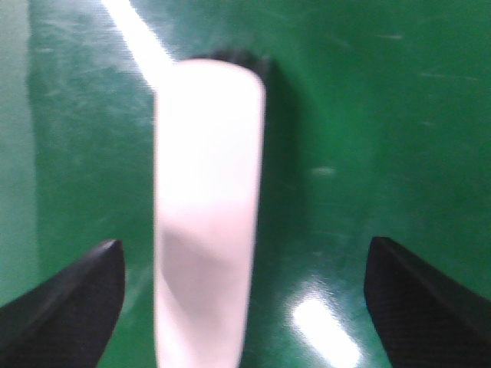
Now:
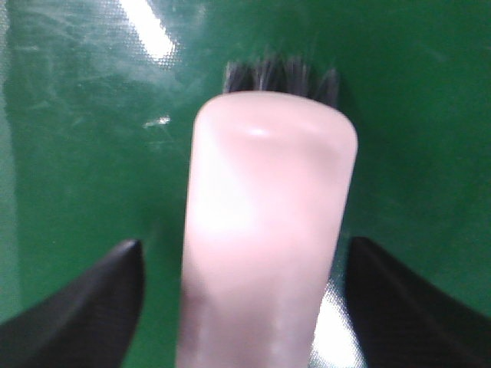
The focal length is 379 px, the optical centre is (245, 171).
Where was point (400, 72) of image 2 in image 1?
[317, 57]
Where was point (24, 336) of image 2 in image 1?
on the gripper
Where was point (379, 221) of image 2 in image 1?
[314, 174]
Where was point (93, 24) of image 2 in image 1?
[92, 31]
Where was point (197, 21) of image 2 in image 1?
[166, 25]
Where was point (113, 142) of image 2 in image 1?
[108, 119]
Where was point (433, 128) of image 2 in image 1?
[346, 98]
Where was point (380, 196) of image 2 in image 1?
[313, 154]
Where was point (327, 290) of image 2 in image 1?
hidden
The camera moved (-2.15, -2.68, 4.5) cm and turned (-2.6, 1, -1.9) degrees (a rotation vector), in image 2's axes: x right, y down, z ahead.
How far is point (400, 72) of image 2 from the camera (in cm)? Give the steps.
Match in image 1: (317, 57)
Lens distortion: small
Without the rotation = (317, 57) rotated by (2.6, -1, 1.9) degrees = (315, 41)
Parallax in x = 315 - 400 = -85 px
Pixels from centre = 315 - 245 = 70 px
Depth = (focal length * move right - pixels from centre * move ahead) / parallax = (379 * (-2.15) - 70 * 4.5) / (-85) = (-814.85 - 315) / (-85) = -1129.85 / (-85) = 13.3 cm
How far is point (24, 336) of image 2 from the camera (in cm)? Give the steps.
Match in image 1: it moves with the camera, so can't triangulate
Depth by eye ≈ 6.9 cm
